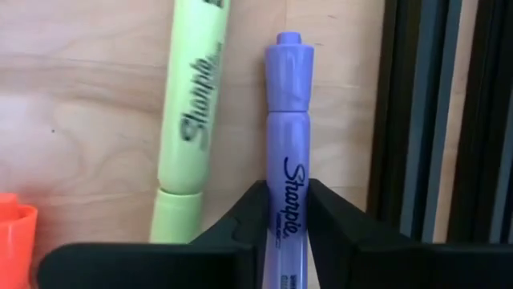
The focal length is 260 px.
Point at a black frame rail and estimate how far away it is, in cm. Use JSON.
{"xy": [425, 120], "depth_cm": 10.8}
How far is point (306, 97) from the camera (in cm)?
9.0
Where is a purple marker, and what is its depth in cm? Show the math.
Pixel: (285, 120)
Opposite edges: (266, 160), (308, 161)
Size in the image = √((308 − 266)² + (161 − 160)²) = 42 px
Real size ≈ 1.4 cm
Depth = focal length × real size / size in the image = 260 × 1.4 / 42 = 8.7 cm
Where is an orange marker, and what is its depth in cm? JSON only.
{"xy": [12, 241], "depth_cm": 7.9}
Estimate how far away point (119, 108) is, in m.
0.09
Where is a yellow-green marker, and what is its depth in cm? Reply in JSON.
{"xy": [192, 120], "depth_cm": 8.5}
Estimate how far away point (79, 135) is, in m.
0.09
